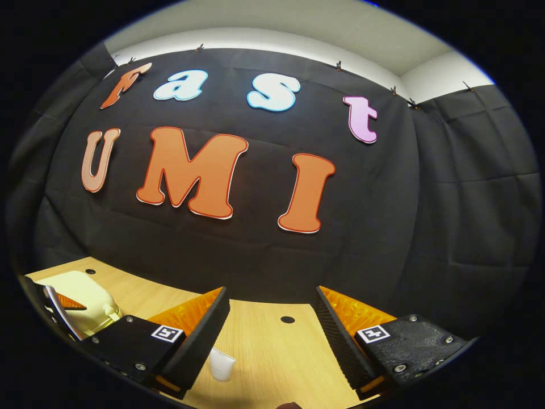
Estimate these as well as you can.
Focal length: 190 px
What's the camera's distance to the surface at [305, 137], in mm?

611 mm.

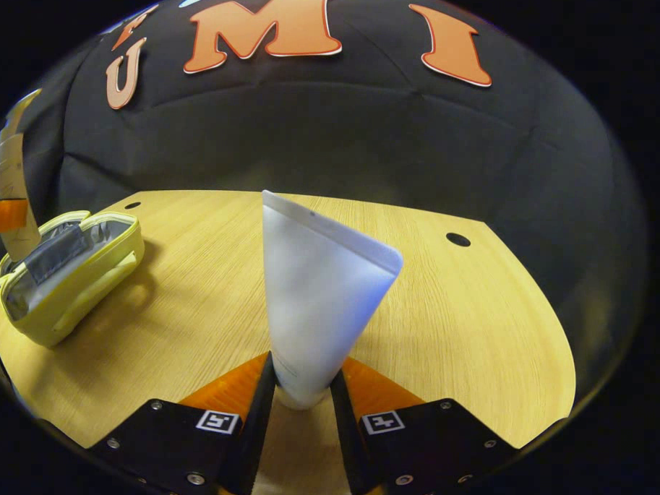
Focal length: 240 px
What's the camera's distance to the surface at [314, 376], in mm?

100 mm.

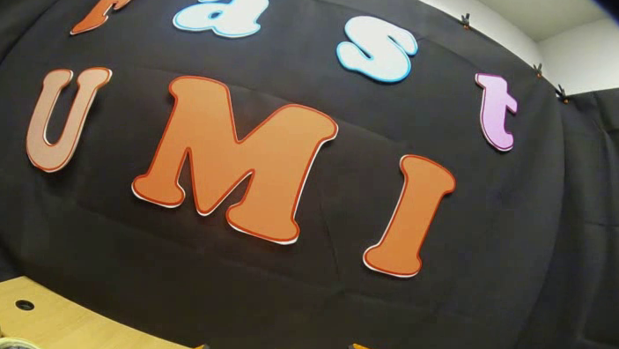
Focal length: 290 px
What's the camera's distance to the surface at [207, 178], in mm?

511 mm.

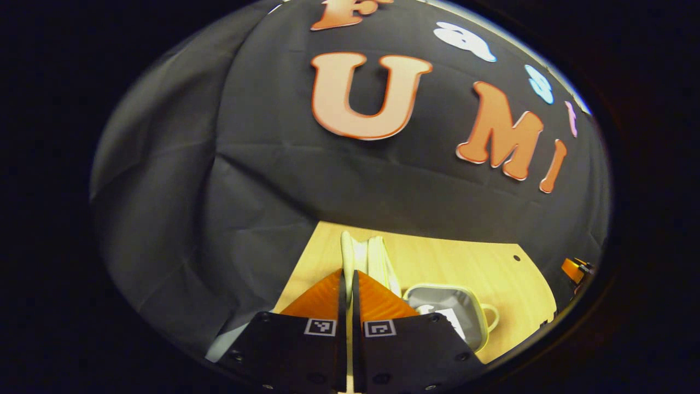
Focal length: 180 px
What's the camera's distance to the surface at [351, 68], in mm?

396 mm.

